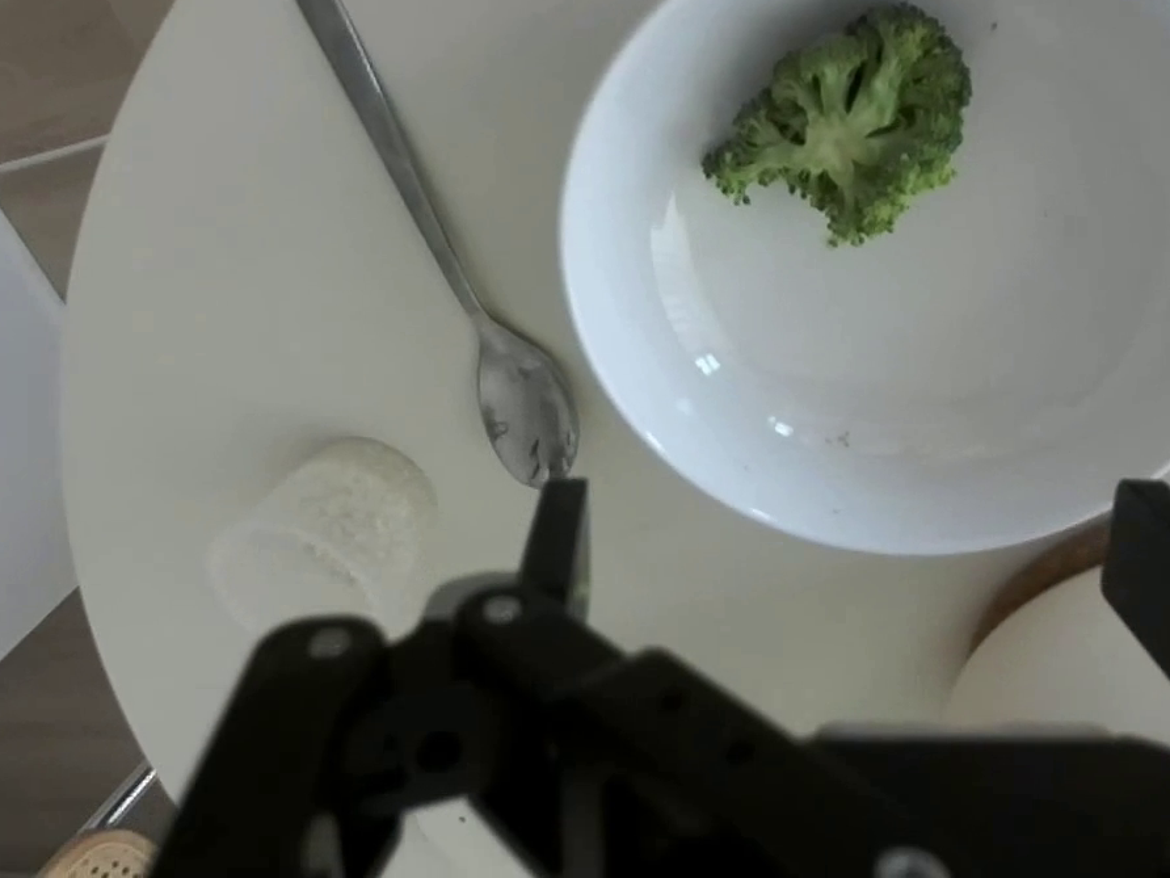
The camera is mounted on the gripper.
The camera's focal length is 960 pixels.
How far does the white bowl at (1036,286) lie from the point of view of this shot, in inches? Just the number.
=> 11.3
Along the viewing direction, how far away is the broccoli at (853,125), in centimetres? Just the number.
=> 24.7
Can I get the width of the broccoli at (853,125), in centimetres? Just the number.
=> 5.4
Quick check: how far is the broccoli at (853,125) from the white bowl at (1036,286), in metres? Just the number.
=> 0.083
